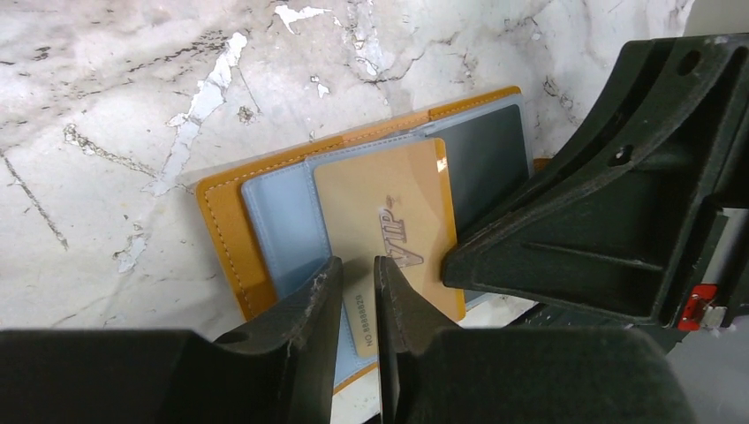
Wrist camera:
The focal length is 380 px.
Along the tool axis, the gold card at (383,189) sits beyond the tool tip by 27 millimeters.
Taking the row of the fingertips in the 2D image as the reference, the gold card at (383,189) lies above it.
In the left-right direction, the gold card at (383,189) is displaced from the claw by 10 millimeters right.
